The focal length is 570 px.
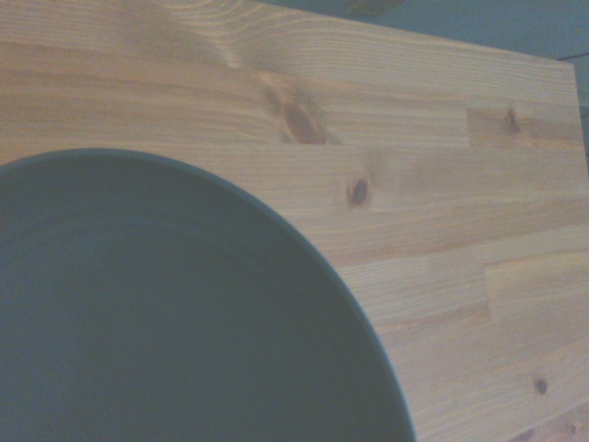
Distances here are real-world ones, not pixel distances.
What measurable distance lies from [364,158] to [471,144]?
4.80 inches

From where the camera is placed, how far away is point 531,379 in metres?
0.477

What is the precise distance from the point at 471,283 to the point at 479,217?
0.055 meters

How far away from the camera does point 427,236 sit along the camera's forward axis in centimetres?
42.3

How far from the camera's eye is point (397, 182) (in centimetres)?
41.1

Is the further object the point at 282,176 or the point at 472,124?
the point at 472,124

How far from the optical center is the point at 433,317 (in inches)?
16.38

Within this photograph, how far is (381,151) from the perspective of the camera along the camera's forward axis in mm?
405

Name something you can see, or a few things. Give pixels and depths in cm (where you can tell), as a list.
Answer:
- table (446, 203): 44.0 cm
- plate (163, 315)

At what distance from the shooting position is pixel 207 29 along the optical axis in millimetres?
332

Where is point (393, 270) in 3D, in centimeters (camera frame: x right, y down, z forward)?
(6.9, 3.4, 39.9)

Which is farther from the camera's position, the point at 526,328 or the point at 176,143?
the point at 526,328

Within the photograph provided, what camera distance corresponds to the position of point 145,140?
0.993 feet

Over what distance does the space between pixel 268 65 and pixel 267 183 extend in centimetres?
7.4

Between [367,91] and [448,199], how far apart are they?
0.107m

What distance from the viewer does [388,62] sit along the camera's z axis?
16.51 inches

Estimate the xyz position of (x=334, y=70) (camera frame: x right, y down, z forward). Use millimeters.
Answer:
(27, -102, 387)
